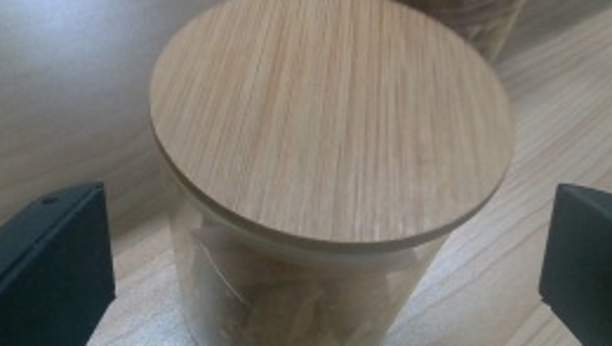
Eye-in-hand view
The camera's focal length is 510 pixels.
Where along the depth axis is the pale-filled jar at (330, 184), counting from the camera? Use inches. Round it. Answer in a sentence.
The distance between the camera and the pale-filled jar at (330, 184) comes out to 3 in.
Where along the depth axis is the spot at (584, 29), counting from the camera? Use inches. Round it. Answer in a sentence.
The distance between the camera and the spot at (584, 29) comes out to 9 in.
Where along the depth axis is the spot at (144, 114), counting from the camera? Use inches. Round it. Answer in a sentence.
The distance between the camera and the spot at (144, 114) comes out to 7 in.
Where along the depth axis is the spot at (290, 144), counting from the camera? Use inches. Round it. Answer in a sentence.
The distance between the camera and the spot at (290, 144) comes out to 3 in.
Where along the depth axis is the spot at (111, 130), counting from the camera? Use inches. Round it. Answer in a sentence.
The distance between the camera and the spot at (111, 130) comes out to 6 in.
